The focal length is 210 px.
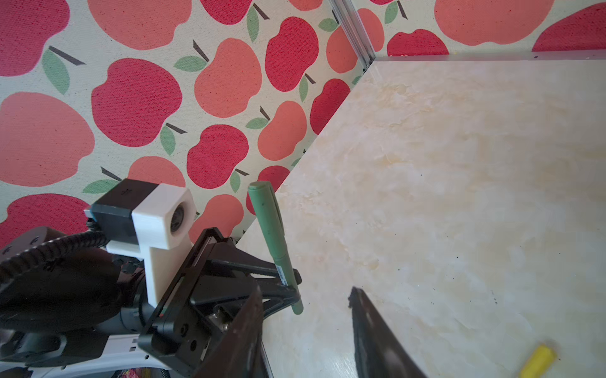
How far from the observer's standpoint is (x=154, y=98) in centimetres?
47.7

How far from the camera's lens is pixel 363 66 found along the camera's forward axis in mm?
730

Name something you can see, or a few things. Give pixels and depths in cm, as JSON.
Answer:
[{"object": "pen", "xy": [271, 228], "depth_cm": 13.6}]

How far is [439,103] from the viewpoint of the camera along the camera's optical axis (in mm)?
442

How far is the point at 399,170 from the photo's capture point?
429mm

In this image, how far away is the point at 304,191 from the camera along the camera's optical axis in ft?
1.90

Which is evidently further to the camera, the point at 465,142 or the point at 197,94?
the point at 197,94

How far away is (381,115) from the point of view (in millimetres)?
531

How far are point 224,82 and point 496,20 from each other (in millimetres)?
583

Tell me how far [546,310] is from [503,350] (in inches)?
2.48

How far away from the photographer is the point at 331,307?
1.264 ft

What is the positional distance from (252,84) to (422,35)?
447 millimetres

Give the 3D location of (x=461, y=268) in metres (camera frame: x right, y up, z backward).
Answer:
(0.219, -0.118, -0.297)

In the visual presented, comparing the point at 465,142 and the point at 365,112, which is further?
the point at 365,112

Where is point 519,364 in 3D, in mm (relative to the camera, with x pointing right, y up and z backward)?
(232, -190, -230)

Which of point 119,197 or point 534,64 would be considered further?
point 534,64

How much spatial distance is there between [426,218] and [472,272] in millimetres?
93

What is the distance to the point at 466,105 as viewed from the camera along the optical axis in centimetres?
40.4
